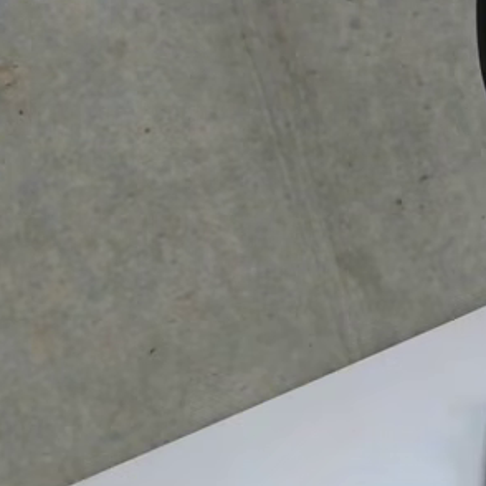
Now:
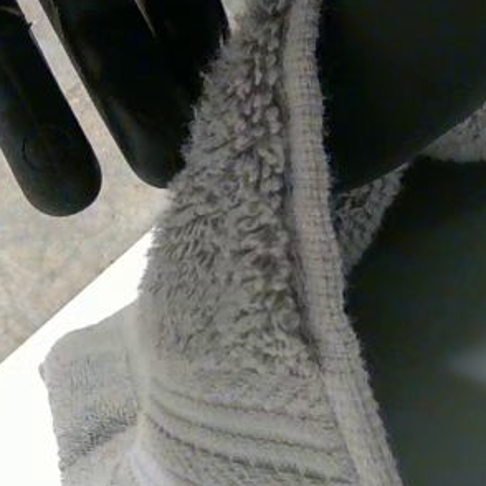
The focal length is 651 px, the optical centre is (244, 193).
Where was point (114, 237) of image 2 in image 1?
[176, 421]
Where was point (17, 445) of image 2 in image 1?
out of view
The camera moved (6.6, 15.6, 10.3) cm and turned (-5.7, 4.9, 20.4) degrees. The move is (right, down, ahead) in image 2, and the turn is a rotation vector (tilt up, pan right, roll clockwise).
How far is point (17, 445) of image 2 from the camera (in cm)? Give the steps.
Same point in image 1: out of view, so can't triangulate
Depth by eye ~ 40.6 cm
